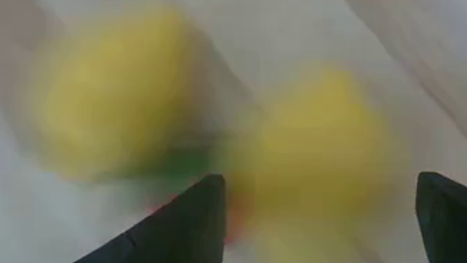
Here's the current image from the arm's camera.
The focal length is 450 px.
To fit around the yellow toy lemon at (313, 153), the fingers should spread 58 millimeters.
